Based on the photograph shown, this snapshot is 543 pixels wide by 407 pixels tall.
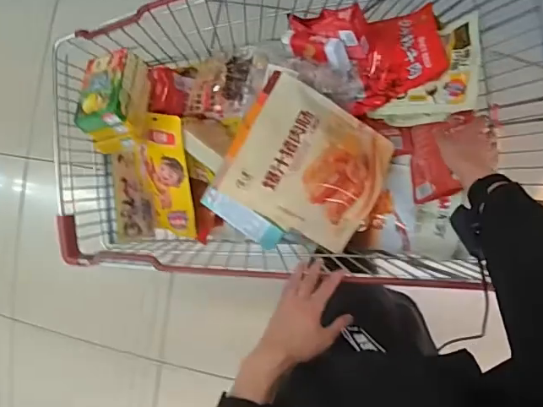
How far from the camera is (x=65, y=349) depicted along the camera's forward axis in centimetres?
173.6

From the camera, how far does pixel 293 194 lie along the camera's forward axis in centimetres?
85.8

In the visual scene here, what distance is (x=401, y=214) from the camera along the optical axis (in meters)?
0.88

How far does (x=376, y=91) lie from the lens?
2.996 feet

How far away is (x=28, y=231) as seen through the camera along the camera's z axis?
1726 mm

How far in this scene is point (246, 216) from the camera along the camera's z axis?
0.89 m

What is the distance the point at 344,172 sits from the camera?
86.5cm

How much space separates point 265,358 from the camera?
57.1 cm
